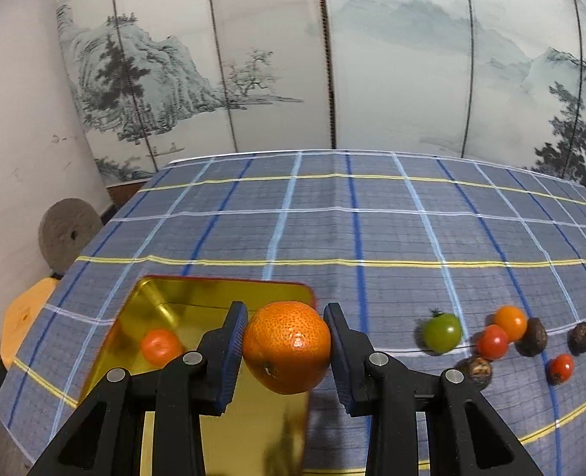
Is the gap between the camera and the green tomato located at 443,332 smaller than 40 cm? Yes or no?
yes
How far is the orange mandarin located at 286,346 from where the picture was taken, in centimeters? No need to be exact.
approximately 9 cm
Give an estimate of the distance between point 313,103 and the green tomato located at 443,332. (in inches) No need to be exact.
approximately 33 in
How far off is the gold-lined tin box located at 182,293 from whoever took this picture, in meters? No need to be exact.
approximately 0.25 m
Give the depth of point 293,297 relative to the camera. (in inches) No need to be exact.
approximately 9 in
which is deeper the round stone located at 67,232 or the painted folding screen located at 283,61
the round stone
